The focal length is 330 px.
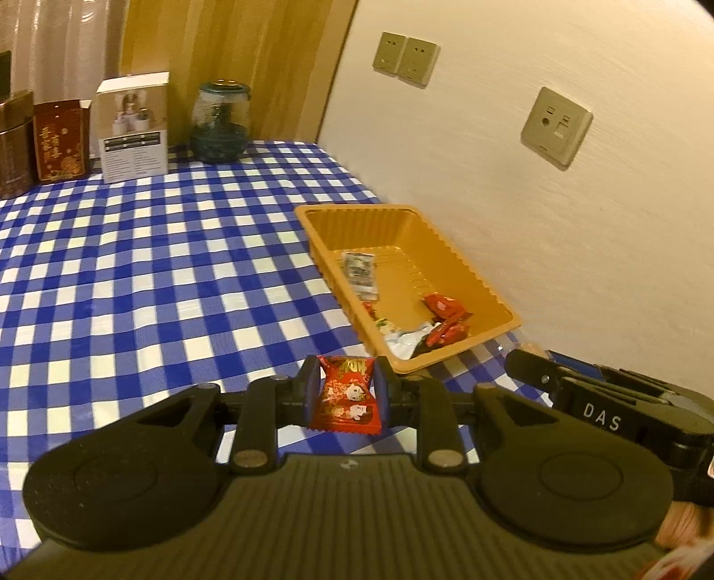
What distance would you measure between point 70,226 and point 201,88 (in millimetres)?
356

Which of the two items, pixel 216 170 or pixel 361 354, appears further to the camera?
pixel 216 170

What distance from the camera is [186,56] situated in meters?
0.514

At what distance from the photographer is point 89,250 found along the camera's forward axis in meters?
0.370

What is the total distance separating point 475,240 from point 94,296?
0.552 meters

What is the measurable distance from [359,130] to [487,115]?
1.094 ft

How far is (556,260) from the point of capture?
39.0 centimetres

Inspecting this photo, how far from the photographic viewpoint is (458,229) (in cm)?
53.0

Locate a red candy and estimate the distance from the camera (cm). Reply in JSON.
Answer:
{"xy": [347, 395], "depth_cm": 13.3}

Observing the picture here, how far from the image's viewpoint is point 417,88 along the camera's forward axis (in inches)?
20.97

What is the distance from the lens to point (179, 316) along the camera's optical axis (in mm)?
342

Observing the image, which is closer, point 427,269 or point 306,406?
point 306,406

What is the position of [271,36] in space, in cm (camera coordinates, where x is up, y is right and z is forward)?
(54.2, -16.7, 57.7)

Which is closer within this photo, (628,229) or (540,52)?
(628,229)

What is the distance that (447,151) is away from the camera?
1.685ft

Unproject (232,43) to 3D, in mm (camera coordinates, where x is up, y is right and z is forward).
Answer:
(509, -245, 546)

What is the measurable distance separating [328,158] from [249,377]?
615 millimetres

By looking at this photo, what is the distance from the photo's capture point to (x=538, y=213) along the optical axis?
1.318 feet
